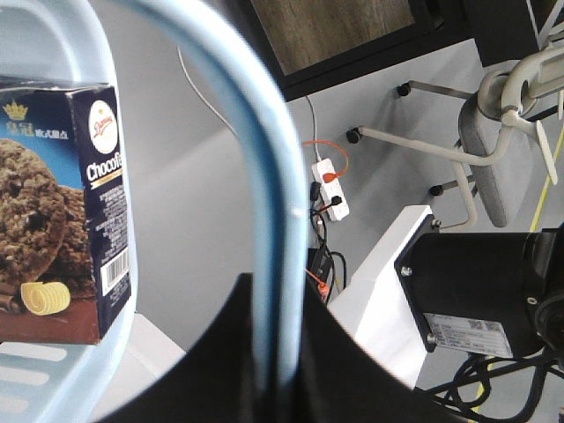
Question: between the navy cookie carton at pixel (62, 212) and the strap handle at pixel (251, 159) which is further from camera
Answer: The navy cookie carton.

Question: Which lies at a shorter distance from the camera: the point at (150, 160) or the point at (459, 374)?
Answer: The point at (459, 374).

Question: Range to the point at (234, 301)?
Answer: About 98 mm.

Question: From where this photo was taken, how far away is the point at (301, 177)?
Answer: About 82 mm.

